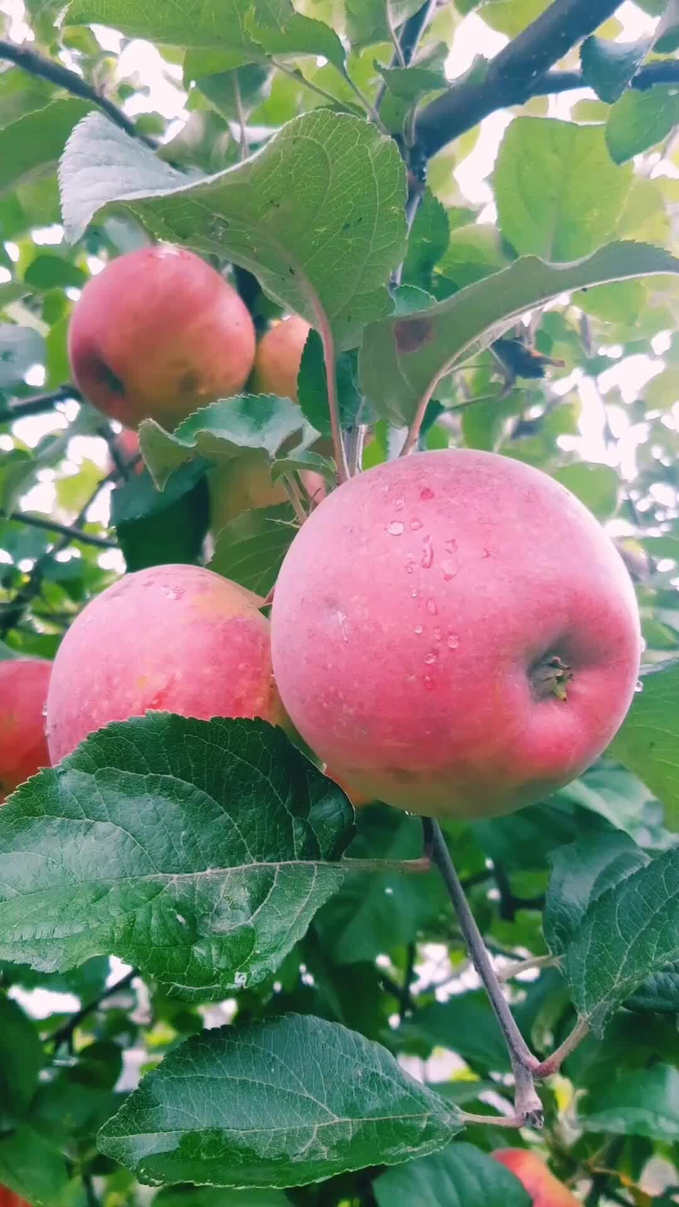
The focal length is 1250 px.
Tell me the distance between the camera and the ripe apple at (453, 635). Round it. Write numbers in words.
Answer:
twenty-four centimetres
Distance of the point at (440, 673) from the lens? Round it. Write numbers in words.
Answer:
twenty-four centimetres
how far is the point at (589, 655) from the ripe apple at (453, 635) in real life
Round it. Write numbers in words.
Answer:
four centimetres
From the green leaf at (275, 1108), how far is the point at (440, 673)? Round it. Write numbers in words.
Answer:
ten centimetres
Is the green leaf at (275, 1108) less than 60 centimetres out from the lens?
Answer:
yes
